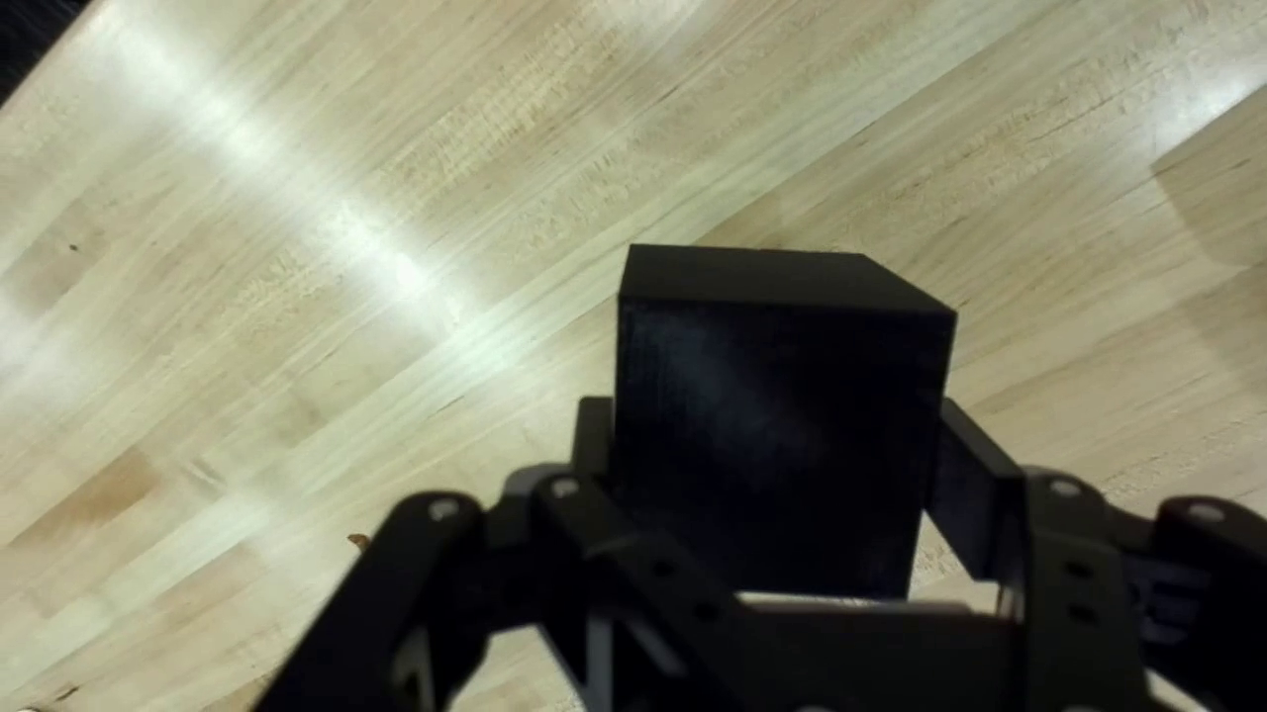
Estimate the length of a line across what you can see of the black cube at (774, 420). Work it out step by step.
Physical size: about 6.4 cm
Opposite edges: (615, 410), (936, 431)
Apparent size = sqrt((936 - 615)^2 + (431 - 410)^2) = 322 px
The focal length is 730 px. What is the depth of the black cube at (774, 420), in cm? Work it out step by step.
Depth = focal length * physical size / apparent size = 730 * 6.4 / 322 = 14.5 cm
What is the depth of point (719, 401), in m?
0.144
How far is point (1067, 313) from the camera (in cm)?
30.4
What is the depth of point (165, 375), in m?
0.384
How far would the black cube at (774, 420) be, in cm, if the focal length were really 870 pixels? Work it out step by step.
Depth = focal length * physical size / apparent size = 870 * 6.4 / 322 = 17.3 cm
